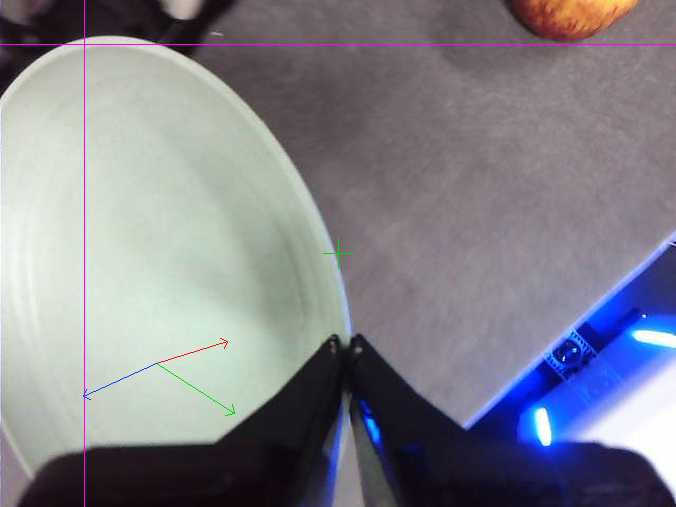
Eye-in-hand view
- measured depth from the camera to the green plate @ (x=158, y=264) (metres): 0.182
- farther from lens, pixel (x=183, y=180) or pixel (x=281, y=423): pixel (x=183, y=180)
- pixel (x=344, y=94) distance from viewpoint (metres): 0.323
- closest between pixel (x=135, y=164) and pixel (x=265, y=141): pixel (x=265, y=141)
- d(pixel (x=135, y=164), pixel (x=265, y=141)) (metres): 0.066
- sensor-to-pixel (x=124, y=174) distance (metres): 0.179
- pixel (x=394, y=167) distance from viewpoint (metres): 0.312
